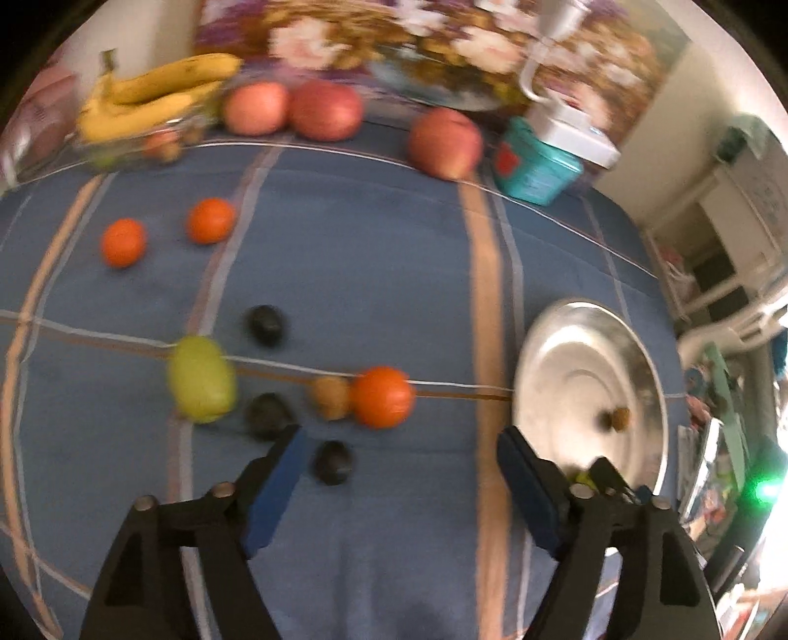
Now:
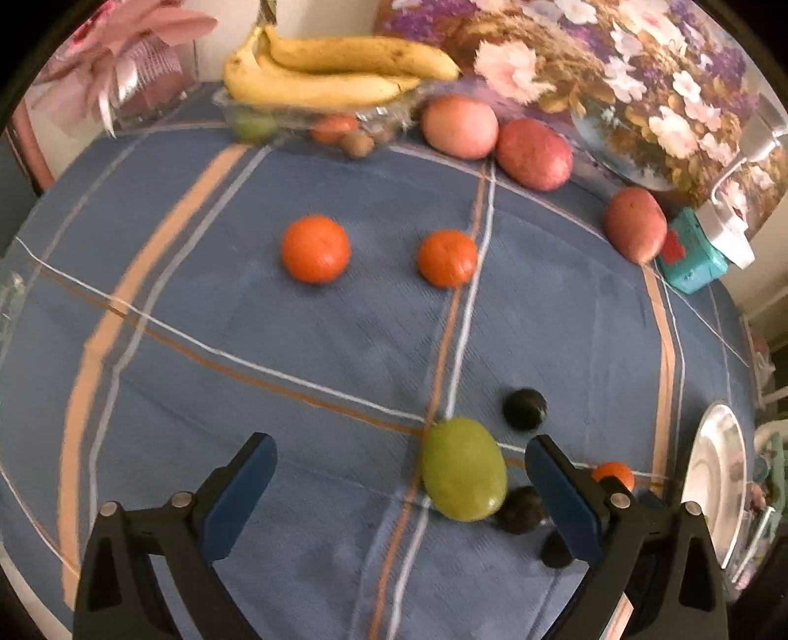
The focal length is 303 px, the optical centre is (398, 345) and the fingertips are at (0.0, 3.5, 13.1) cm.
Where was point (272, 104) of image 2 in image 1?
[109, 138]
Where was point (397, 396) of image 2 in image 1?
[168, 333]
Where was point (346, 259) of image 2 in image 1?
[143, 243]
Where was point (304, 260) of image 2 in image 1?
[112, 252]
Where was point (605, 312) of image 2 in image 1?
[374, 226]
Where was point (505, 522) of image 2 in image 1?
[252, 428]
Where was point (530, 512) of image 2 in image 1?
[266, 416]
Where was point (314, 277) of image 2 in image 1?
[119, 262]
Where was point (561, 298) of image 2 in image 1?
[321, 226]
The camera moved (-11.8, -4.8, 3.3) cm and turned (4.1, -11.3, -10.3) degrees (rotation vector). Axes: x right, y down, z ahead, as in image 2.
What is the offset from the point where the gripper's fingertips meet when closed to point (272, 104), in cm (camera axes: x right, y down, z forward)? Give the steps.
Match in image 1: (109, 138)
Lens distortion: too large to triangulate
Depth ~ 16.4 cm
Right of the camera ~ -9.8 cm
Down from the camera ~ -18.8 cm
From the fingertips = (right, down, depth) - fingertips = (-9.8, -18.8, 16.4) - (0.0, 3.5, 13.1) = (-9.8, -22.3, 3.3) cm
Between the fingers? no
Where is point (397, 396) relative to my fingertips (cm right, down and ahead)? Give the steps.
Match in image 1: (168, 333)
Lens distortion: too large to triangulate
Depth ~ 15.6 cm
Right of the camera = (x - centre x) * depth / focal length = (397 - 398) * 15.6 / 303 = -0.1 cm
Down from the camera = (y - centre y) * depth / focal length = (396 - 345) * 15.6 / 303 = 2.6 cm
From the fingertips = (right, down, depth) - fingertips = (-0.1, 2.6, 15.6) - (0.0, 3.5, 13.1) = (-0.1, -0.9, 2.5) cm
Between the fingers? no
